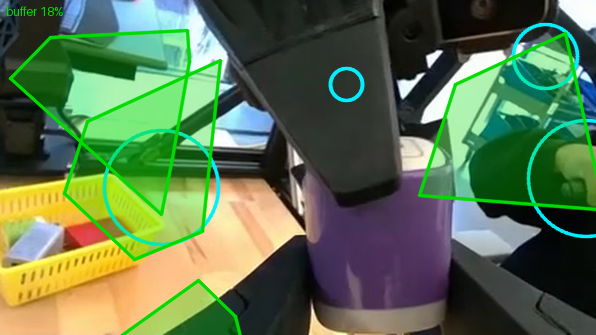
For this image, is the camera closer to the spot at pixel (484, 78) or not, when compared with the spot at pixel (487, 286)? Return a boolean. false
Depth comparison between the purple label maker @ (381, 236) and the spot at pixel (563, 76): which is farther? the spot at pixel (563, 76)
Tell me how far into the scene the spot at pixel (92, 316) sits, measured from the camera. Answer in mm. 412mm
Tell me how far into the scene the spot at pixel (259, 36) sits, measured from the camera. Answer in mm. 84mm
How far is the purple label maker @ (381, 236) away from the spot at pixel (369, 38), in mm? 36mm
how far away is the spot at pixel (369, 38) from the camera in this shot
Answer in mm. 79mm
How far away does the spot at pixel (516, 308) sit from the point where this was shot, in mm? 65mm
